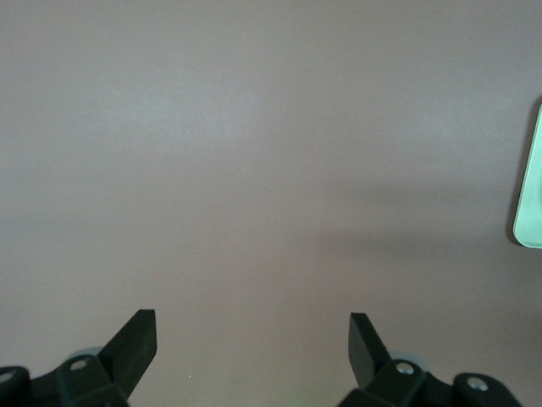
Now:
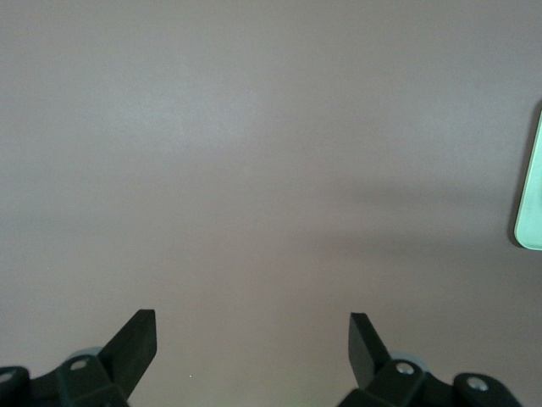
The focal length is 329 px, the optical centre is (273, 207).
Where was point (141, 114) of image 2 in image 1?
[139, 115]
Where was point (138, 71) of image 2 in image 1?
[136, 72]
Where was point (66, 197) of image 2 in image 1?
[65, 198]
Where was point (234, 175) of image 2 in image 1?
[232, 175]
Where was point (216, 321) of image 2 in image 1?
[215, 321]
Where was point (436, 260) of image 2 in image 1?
[435, 259]
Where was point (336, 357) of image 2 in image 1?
[336, 357]
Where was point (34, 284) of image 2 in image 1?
[33, 285]
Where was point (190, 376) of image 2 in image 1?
[189, 376]
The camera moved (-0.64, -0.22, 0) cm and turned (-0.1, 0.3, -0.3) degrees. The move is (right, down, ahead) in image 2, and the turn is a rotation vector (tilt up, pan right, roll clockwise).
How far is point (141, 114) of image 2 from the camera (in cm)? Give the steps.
Match in image 1: (139, 115)
Lens distortion: small
With the camera's turn undone = (139, 115) rotated by (0.1, -0.3, 0.3) degrees = (137, 113)
Disparity in x = 137 - 141 = -4 px, too small to triangulate
Depth by eye ≈ 57.4 cm
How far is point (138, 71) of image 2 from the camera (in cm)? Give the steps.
Match in image 1: (136, 72)
Lens distortion: small
With the camera's turn undone = (136, 72) rotated by (0.1, -0.3, 0.3) degrees = (135, 70)
Disparity in x = 135 - 138 = -3 px, too small to triangulate
Depth by eye ≈ 56.3 cm
